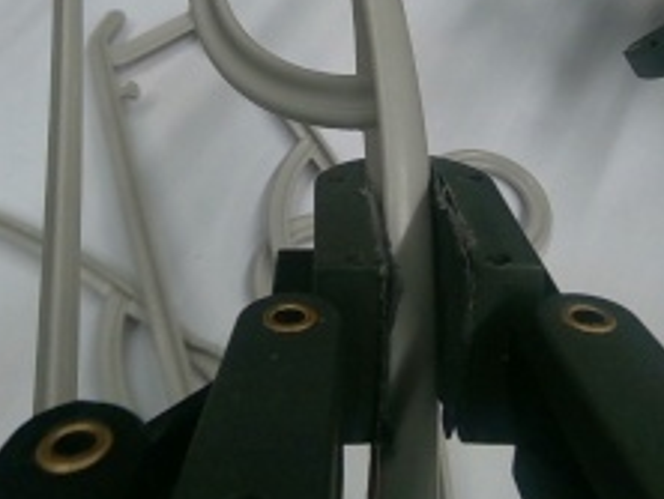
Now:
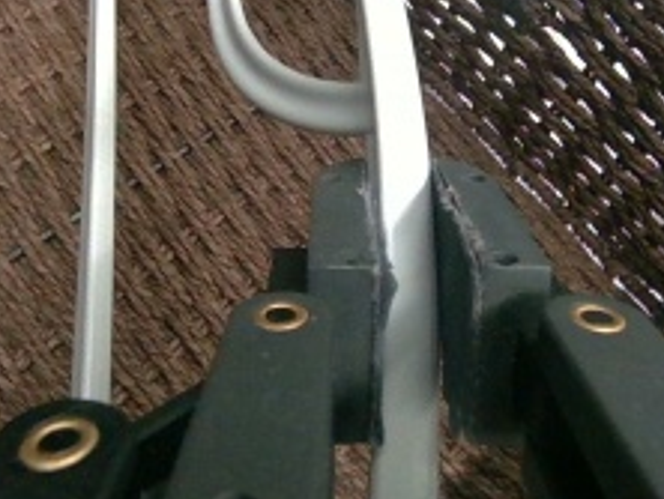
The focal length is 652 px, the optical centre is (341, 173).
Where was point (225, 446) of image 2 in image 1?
on the gripper
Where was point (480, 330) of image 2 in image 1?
on the gripper
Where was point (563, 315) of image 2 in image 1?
on the gripper
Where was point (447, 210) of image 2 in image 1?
on the gripper
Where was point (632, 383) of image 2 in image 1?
on the gripper
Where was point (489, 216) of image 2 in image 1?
on the gripper
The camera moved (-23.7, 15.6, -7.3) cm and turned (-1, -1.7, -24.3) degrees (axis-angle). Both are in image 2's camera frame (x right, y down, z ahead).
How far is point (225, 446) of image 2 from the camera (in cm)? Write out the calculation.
Match in image 1: it moves with the camera, so can't triangulate
Depth ≈ 5.4 cm
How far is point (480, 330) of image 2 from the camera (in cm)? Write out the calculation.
Match in image 1: it moves with the camera, so can't triangulate
Depth ≈ 7.6 cm
